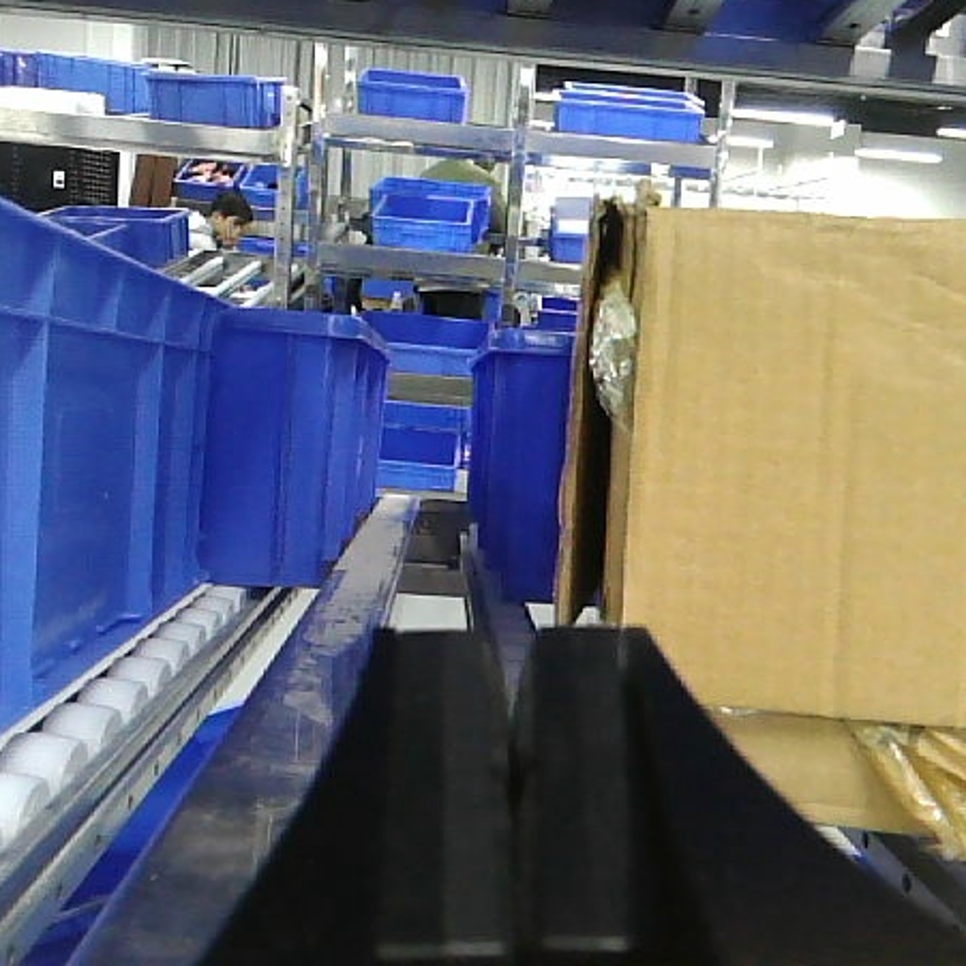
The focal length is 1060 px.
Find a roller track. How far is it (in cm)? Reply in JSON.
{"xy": [18, 776], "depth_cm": 33.8}
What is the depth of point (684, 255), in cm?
34.6
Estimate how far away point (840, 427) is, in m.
0.343
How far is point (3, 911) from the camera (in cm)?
31.1
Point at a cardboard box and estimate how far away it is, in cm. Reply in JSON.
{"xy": [894, 476], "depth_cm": 34.2}
